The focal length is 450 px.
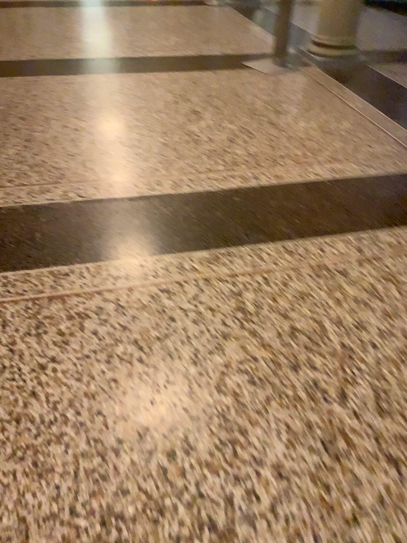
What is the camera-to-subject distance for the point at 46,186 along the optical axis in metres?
2.44

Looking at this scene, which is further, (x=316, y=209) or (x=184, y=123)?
(x=184, y=123)

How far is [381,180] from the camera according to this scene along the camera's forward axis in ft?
8.80

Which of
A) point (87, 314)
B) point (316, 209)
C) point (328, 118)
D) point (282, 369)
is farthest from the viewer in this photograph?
point (328, 118)

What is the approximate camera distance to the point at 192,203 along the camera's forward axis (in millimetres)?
2365

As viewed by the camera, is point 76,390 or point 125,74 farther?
point 125,74

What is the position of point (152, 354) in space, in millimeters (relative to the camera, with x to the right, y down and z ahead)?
(-172, 304, 1551)

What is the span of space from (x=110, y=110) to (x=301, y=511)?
306cm

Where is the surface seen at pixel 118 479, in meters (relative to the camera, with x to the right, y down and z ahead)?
(-0.22, 0.57, 1.21)

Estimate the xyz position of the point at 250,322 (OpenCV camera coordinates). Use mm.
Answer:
(178, 212, 1694)

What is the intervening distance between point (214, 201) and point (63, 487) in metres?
1.58

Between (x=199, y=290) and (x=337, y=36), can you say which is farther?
(x=337, y=36)

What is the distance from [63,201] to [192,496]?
163 cm

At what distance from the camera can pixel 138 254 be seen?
1992 mm

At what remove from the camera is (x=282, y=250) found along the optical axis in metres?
2.08

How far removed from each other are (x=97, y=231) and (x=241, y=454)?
4.09 ft

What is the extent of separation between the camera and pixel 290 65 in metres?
4.50

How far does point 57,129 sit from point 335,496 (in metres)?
2.79

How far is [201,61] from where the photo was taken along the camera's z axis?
4.62 metres

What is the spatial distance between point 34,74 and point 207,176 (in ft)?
8.35

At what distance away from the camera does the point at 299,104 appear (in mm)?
3738

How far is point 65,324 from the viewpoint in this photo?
1646 mm

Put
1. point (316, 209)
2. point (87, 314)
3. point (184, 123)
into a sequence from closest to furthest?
point (87, 314), point (316, 209), point (184, 123)
